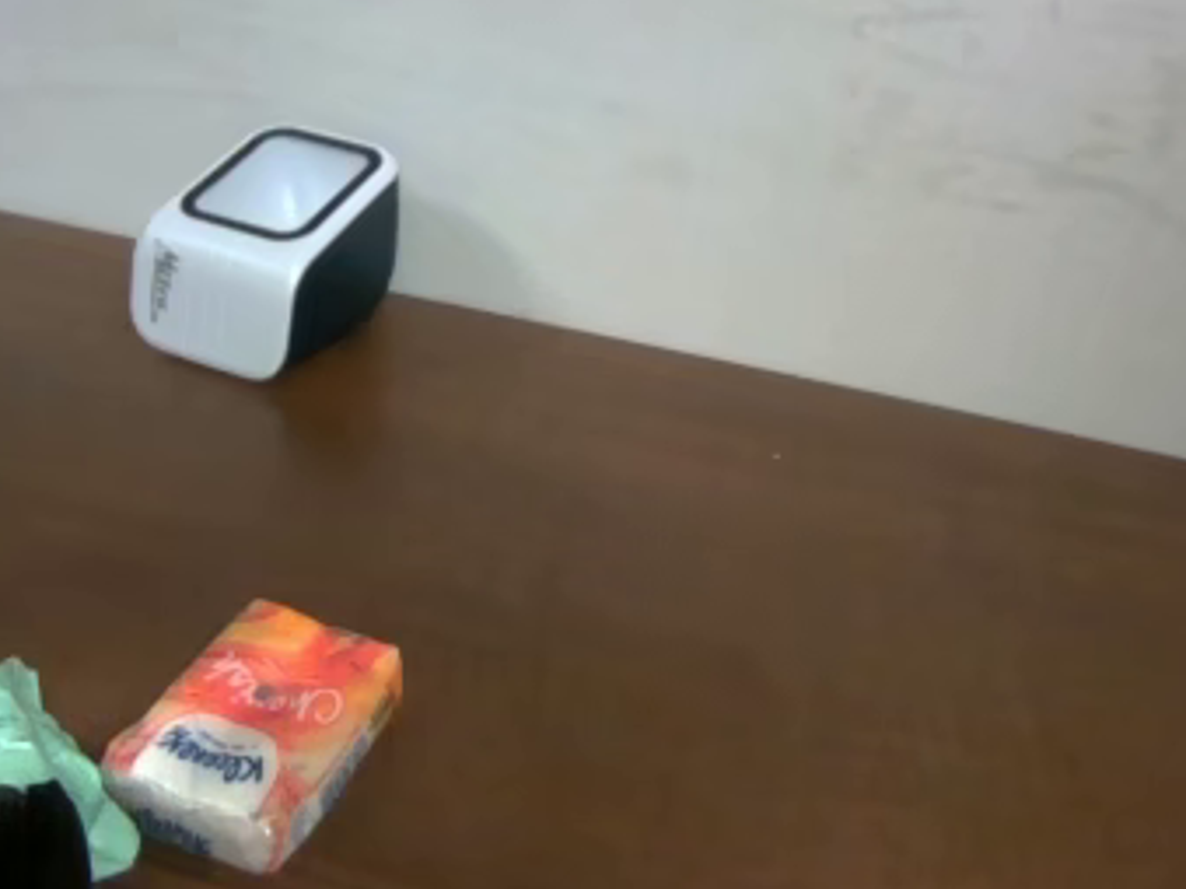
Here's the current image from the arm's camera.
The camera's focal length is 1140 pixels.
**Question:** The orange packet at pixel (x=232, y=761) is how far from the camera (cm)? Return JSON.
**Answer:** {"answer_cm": 29.7}

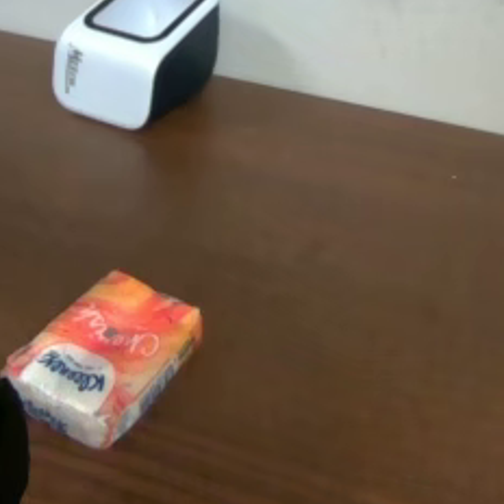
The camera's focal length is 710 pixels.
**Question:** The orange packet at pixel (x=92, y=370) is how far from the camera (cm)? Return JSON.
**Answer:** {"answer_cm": 29.2}

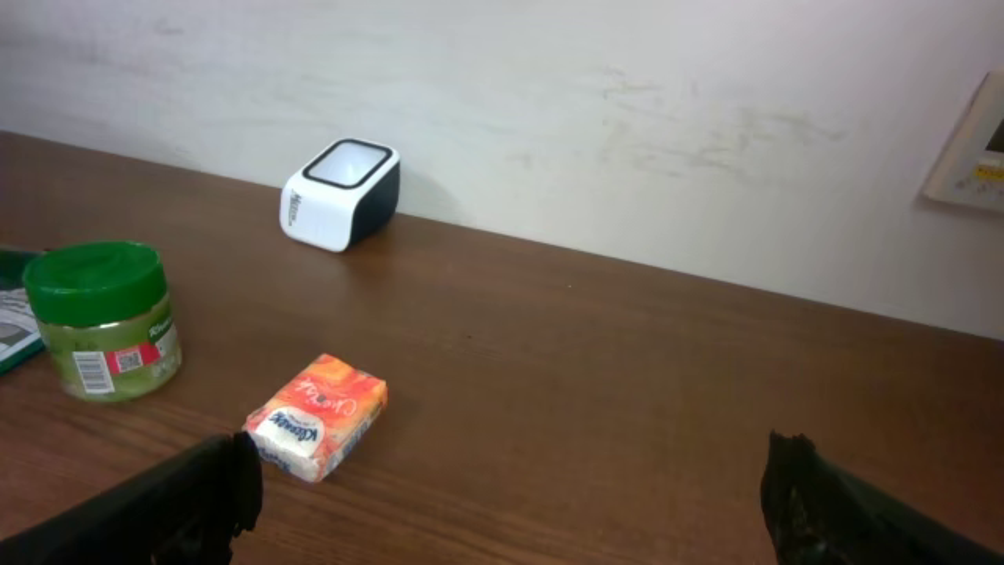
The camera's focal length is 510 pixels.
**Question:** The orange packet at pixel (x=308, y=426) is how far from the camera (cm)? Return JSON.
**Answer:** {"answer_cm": 29.2}

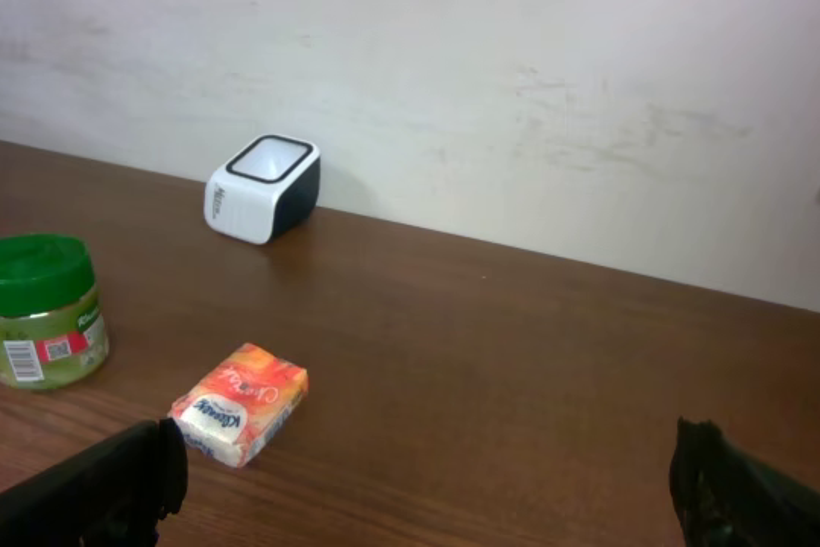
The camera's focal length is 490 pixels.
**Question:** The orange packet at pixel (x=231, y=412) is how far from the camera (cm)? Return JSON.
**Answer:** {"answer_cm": 29.2}

